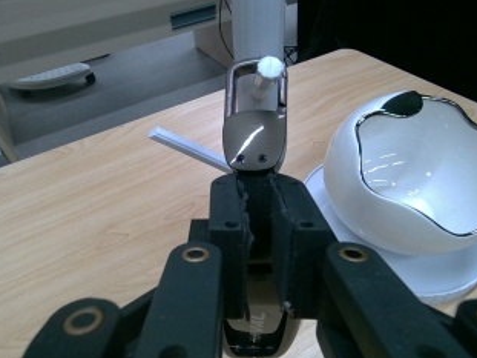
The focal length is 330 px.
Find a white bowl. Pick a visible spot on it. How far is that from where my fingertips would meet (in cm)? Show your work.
Where the fingertips would meet: pixel (249, 205), depth ≈ 11.4 cm
White bowl: pixel (417, 166), depth ≈ 30.4 cm
Ahead = object depth - fingertip depth = 30.4 - 11.4 = 19.0 cm
Right of the fingertips ≈ 17.1 cm
Down from the fingertips ≈ -2.2 cm
Straight-line distance = √(ahead² + right² + down²) = √(19.0² + 17.1² + (-2.2)²) = 25.7 cm
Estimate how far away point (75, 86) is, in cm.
175.5
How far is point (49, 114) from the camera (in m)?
1.581
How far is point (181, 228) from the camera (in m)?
0.325
